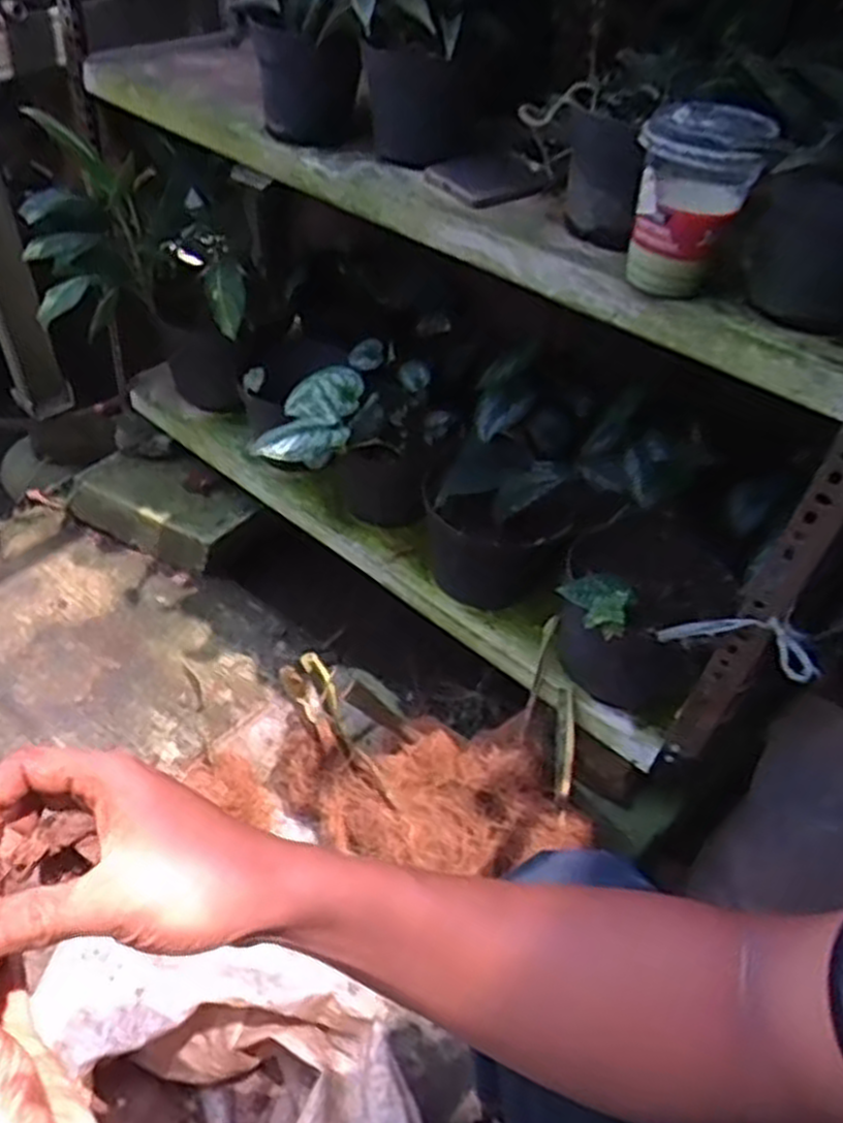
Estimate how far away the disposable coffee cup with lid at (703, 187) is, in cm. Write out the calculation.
Opposite edges: (725, 104), (634, 288)
Real size ≈ 14.8 cm
Size in the image = sqrt((725 - 634)^2 + (288 - 104)^2) = 205 px
Focal length ≈ 830 px
Distance from the camera = focal length * real size / size in the image = 830 * 14.8 / 205 = 59.9 cm
